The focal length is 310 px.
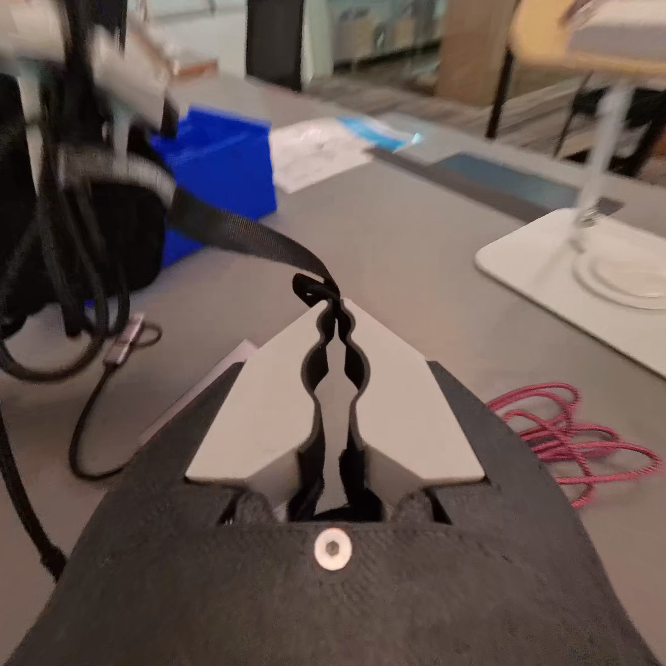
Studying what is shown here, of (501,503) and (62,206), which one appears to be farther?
(62,206)

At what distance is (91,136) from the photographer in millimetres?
113

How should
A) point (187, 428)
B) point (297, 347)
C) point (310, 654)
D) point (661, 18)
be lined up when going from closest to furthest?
point (310, 654), point (187, 428), point (297, 347), point (661, 18)

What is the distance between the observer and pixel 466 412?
78mm

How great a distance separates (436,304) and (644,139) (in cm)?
185.3

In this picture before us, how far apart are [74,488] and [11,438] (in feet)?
0.272

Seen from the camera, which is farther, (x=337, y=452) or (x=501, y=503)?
(x=337, y=452)

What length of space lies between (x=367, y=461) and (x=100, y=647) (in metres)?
0.050

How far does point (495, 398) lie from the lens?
200mm

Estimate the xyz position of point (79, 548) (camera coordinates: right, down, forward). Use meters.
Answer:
(-0.042, 0.036, 0.053)

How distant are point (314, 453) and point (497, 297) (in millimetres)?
274

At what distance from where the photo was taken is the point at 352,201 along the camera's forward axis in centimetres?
44.3

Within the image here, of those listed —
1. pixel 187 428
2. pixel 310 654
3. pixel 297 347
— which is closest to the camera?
pixel 310 654

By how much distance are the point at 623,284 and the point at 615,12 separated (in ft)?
0.621

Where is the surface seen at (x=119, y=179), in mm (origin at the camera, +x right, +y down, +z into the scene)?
(-82, -60, 123)

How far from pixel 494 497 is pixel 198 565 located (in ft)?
0.174

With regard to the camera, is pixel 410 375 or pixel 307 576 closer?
pixel 307 576

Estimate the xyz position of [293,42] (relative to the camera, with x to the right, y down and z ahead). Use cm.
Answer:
(-14.7, -112.1, 120.9)

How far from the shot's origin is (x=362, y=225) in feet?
1.304

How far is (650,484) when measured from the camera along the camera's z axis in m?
0.175

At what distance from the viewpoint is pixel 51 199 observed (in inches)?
4.12

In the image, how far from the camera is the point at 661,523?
0.163 metres

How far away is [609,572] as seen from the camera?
0.152 m
